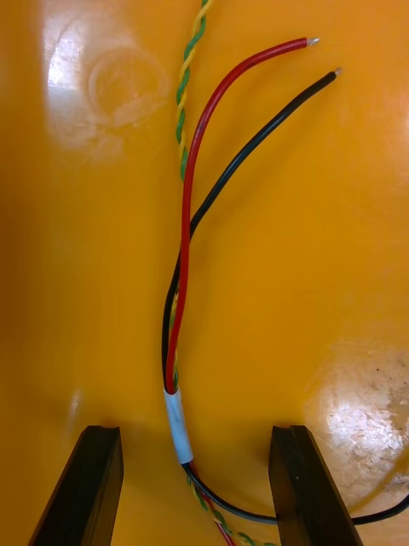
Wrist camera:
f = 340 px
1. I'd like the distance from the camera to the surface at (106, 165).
Approximately 8.3 centimetres.
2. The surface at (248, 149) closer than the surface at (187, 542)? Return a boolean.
True
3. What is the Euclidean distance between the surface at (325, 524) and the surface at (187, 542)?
Approximately 6.7 centimetres.
